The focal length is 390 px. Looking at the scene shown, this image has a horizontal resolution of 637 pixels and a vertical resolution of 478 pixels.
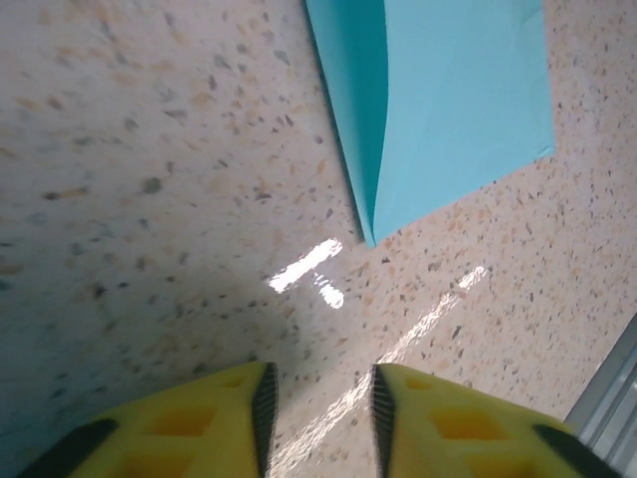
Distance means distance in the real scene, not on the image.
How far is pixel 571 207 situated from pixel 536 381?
0.080 m

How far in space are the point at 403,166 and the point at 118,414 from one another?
0.092 meters

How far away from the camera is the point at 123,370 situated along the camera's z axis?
7.9 centimetres

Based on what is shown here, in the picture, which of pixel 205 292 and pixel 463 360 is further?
pixel 463 360

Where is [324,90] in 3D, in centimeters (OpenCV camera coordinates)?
(0.2, -3.7, 9.7)

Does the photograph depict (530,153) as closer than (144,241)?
No

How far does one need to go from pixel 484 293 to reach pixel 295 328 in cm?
8.0

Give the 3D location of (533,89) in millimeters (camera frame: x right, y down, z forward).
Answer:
(82, -57, 147)

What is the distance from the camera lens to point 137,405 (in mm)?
67

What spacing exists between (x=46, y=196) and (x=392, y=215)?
84 millimetres

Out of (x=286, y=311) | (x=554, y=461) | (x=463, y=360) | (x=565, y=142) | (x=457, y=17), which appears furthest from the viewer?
(x=565, y=142)

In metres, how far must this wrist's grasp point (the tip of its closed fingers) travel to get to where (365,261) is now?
0.035

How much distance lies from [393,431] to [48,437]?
0.214ft

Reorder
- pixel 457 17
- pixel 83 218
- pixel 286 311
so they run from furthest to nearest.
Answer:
1. pixel 457 17
2. pixel 286 311
3. pixel 83 218

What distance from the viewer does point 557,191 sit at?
0.165 meters

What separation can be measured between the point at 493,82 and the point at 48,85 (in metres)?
0.129

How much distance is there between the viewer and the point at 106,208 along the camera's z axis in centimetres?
7.4

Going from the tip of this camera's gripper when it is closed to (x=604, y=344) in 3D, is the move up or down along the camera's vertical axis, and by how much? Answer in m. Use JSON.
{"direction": "down", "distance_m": 0.023}

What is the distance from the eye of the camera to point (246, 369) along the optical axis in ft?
0.272

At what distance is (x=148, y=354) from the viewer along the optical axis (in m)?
0.081

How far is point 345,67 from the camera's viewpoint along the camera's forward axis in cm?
9.8

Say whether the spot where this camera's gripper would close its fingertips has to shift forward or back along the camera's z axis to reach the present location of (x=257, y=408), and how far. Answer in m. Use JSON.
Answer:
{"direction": "back", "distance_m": 0.021}

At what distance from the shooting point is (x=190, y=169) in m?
0.082

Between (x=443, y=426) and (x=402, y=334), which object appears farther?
(x=402, y=334)

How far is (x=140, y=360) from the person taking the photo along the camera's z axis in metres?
0.081

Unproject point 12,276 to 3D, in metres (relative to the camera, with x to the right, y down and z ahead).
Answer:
(-0.054, 0.007, 0.067)

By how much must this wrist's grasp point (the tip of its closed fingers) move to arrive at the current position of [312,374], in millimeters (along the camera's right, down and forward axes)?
(-3, 3, 12)
